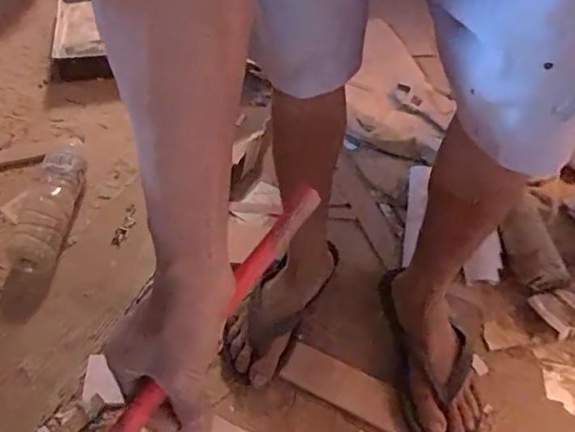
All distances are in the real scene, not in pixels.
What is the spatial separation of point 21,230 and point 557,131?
2.801ft

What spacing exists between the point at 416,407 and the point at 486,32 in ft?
1.680

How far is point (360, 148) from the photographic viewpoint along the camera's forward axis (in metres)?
1.113

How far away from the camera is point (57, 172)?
3.225 feet

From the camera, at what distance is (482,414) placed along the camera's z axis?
82.9 cm

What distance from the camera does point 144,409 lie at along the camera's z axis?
1.263ft

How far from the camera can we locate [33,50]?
1293mm

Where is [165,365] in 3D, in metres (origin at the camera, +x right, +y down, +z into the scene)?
(-0.085, 0.100, 0.365)

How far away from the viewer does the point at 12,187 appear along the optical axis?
103.2 centimetres

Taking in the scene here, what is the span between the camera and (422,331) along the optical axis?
81.8cm

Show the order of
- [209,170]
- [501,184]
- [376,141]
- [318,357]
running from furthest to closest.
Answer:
[376,141]
[318,357]
[501,184]
[209,170]

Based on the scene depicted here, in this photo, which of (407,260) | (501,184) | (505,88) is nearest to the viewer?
(505,88)

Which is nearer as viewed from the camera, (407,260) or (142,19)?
(142,19)

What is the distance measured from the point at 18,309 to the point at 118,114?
506 millimetres

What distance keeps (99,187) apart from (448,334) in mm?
685

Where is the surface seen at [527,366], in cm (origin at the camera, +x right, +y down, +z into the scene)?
(34.5, 22.0, 89.7)

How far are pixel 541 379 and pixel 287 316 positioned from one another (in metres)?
0.376

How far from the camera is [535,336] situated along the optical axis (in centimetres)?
91.6

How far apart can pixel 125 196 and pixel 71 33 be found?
554mm

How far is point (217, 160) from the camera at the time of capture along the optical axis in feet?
1.126

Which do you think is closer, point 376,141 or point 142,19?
point 142,19

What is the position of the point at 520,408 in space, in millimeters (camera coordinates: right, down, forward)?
(320, 269, 858)
